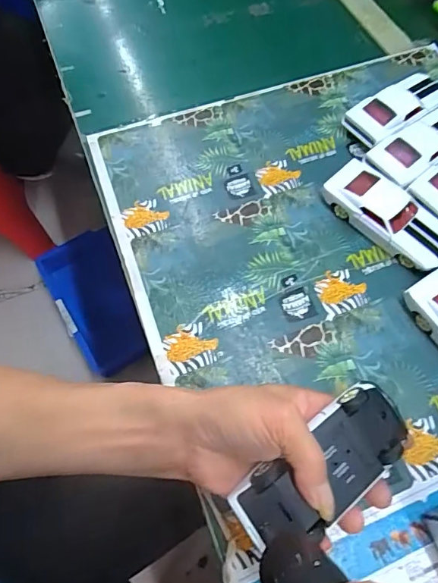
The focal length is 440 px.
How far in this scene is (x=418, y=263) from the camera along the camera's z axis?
39.0 centimetres

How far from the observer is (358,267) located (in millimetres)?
408

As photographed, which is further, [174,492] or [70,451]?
[174,492]

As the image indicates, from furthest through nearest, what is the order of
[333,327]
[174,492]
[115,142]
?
[174,492], [115,142], [333,327]

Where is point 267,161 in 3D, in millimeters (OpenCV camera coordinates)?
(53, -140, 458)

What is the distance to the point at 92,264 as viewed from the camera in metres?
1.223

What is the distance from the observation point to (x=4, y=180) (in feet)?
3.622

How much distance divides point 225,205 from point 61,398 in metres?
0.232

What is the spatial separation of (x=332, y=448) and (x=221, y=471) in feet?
0.245

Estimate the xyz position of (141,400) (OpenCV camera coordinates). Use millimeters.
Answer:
(-52, 74, 311)

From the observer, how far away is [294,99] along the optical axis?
1.627ft

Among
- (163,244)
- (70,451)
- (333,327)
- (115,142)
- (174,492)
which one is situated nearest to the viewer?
(70,451)

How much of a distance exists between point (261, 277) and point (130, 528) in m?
0.339

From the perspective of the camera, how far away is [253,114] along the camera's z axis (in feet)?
1.607

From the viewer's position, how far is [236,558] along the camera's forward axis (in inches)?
12.63

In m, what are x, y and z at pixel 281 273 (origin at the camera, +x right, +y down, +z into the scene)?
(0.059, -0.018, 0.408)

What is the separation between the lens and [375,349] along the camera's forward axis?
1.238 feet

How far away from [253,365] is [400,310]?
14.2cm

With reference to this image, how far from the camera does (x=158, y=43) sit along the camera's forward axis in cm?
57.4

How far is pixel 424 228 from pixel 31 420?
1.191 feet

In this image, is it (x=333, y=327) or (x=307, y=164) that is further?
(x=307, y=164)

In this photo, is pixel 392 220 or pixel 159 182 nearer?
pixel 392 220

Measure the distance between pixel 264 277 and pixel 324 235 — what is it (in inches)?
2.98
